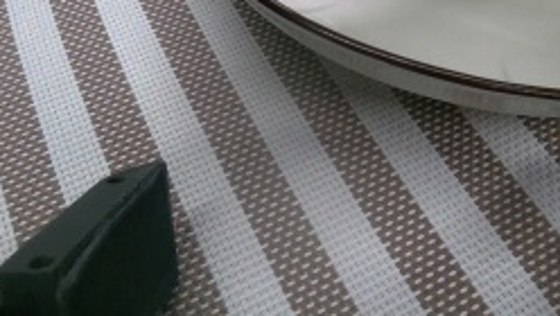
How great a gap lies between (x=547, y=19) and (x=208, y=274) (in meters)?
0.108

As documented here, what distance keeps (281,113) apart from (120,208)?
0.055 m

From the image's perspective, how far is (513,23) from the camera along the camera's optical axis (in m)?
0.124

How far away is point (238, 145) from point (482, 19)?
7.1 centimetres

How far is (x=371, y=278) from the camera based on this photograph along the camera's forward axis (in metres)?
0.099

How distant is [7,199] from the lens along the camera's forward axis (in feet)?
0.376

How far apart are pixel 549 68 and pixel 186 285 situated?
0.096 metres

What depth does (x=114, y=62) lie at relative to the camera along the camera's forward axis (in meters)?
0.132

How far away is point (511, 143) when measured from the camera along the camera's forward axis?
0.364ft

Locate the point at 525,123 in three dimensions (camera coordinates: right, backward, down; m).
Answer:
(0.059, -0.113, -0.008)

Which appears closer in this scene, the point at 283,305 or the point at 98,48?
the point at 283,305

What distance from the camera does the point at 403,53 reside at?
0.374ft

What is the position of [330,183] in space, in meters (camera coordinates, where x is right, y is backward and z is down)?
(0.012, -0.110, 0.006)

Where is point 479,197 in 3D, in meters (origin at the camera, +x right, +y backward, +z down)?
(0.044, -0.105, 0.009)

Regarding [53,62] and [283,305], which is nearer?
[283,305]

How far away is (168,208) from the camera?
0.088 metres

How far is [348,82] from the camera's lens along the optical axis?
12.3 centimetres

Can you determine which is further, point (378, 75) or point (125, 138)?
point (125, 138)

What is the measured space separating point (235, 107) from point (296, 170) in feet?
0.077

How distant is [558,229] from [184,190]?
0.271 ft

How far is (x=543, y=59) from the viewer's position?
0.114 m
